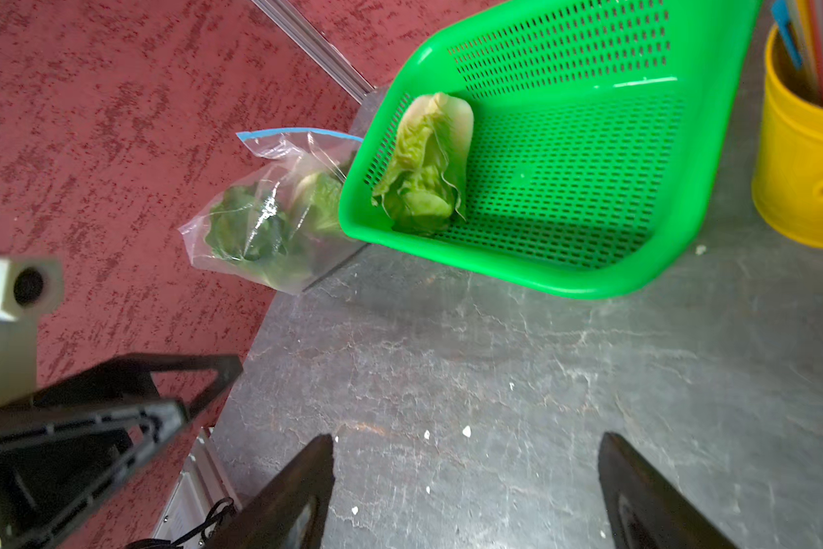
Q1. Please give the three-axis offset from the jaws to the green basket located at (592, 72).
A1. Right 13.4 centimeters, up 10.4 centimeters, forward 33.1 centimeters

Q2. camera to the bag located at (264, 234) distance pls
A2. 41.0 centimeters

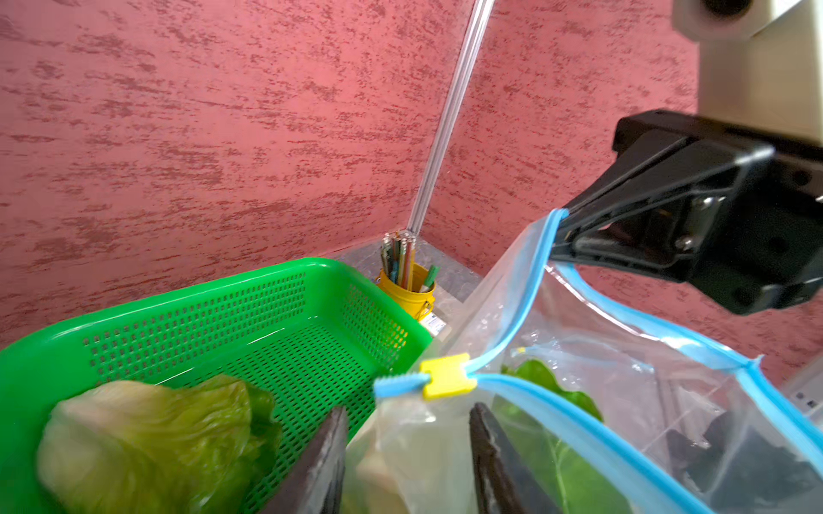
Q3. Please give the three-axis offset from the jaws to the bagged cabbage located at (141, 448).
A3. Left 19.6 centimeters, down 12.7 centimeters, forward 6.7 centimeters

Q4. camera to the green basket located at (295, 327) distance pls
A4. 46.7 centimeters

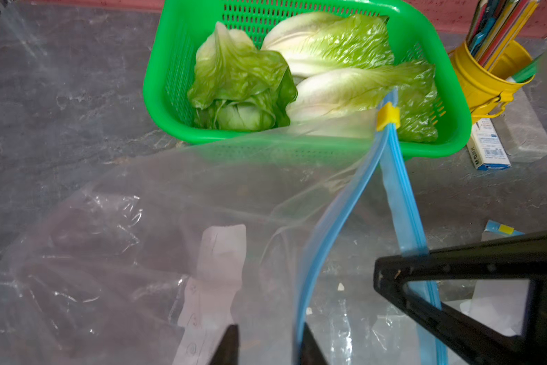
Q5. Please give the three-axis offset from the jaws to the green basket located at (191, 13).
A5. Left 10.5 centimeters, up 16.1 centimeters, forward 34.3 centimeters

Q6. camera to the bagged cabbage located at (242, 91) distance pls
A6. 24.2 centimeters

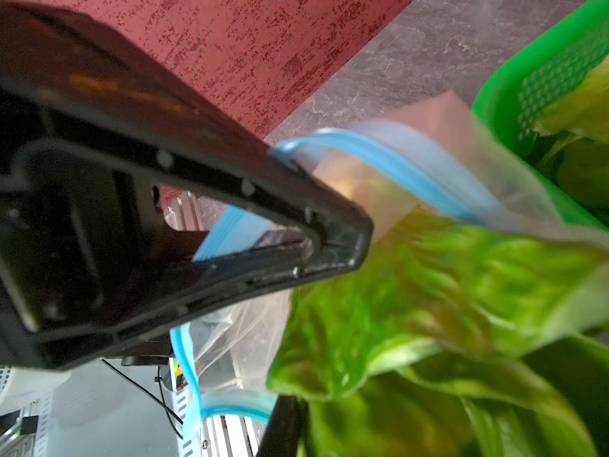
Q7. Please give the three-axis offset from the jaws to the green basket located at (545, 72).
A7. Right 21.6 centimeters, up 10.2 centimeters, forward 21.8 centimeters

